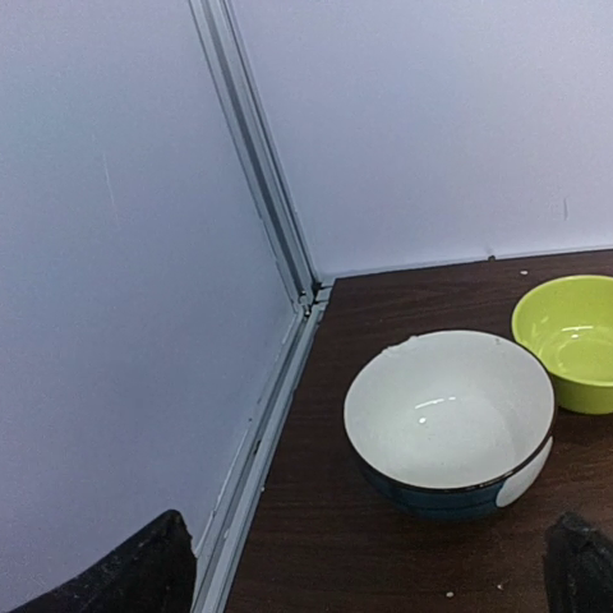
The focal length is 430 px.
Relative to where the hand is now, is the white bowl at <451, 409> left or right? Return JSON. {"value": "right"}
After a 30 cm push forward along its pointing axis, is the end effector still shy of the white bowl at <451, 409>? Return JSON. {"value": false}
